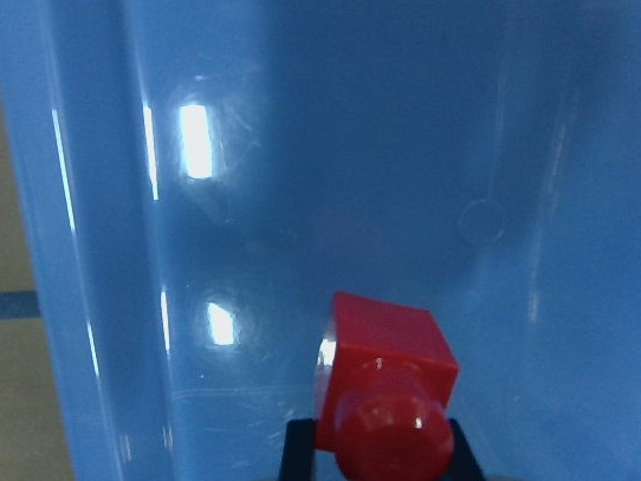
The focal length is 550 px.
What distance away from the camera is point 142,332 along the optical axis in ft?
0.570

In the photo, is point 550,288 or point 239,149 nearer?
point 239,149

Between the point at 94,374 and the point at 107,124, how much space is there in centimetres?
7.1

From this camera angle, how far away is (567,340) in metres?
0.205

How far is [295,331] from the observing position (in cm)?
19.1

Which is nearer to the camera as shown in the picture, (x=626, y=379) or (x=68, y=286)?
(x=68, y=286)

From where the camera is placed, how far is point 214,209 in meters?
0.172

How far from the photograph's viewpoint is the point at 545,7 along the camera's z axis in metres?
0.162

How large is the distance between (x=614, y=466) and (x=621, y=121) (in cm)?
14.9

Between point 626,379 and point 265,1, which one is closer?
point 265,1

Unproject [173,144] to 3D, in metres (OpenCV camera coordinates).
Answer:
(-0.044, -0.028, 0.164)

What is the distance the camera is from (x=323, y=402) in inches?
5.78

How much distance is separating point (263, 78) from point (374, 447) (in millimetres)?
105

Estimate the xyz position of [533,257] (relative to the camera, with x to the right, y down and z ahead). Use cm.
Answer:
(7.5, 0.6, 19.1)

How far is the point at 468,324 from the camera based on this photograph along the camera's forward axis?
198mm

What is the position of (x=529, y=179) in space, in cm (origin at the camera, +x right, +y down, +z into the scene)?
(6.9, -2.0, 18.1)

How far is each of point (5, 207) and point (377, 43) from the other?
0.121m

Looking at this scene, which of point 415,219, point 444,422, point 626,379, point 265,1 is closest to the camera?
point 444,422

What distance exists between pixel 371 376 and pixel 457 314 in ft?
0.214

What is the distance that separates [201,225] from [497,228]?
0.322ft

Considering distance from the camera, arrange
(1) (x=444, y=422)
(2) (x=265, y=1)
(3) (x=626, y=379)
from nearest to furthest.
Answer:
(1) (x=444, y=422)
(2) (x=265, y=1)
(3) (x=626, y=379)

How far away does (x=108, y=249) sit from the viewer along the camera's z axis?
15.4 centimetres

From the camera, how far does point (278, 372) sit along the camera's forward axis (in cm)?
19.6
